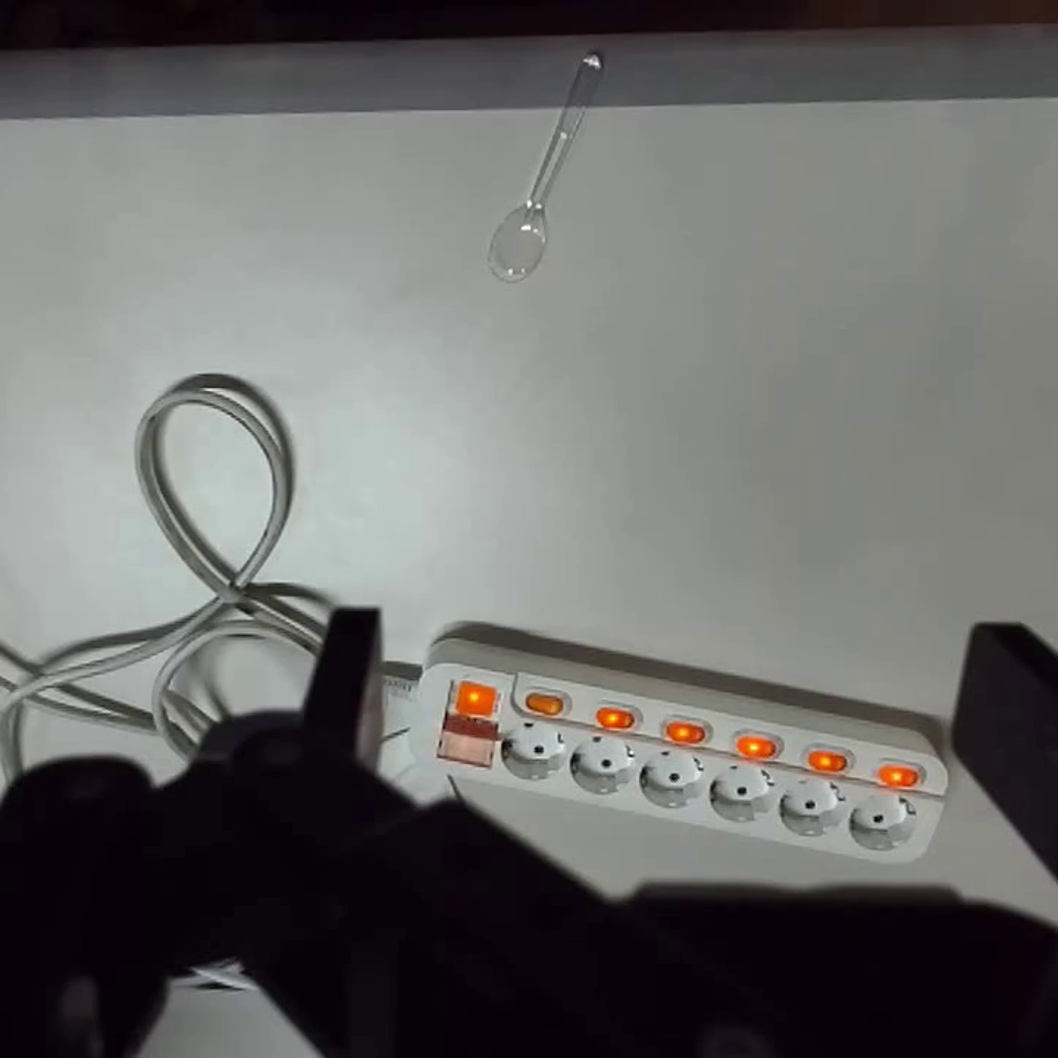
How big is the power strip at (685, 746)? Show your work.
Actual size ≈ 31.4 cm
Endpoints: (418, 694), (944, 797)
Size in the image = √((944 - 418)² + (797 - 694)²) = 536 px
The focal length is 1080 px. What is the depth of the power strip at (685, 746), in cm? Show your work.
Distance from the camera = focal length × actual size / size in the image = 1080 × 31.4 / 536 = 63.3 cm
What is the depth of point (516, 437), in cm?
61.4
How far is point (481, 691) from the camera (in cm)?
63.1
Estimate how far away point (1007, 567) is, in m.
0.62
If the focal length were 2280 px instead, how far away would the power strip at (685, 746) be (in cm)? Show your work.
Distance from the camera = focal length × actual size / size in the image = 2280 × 31.4 / 536 = 133.6 cm
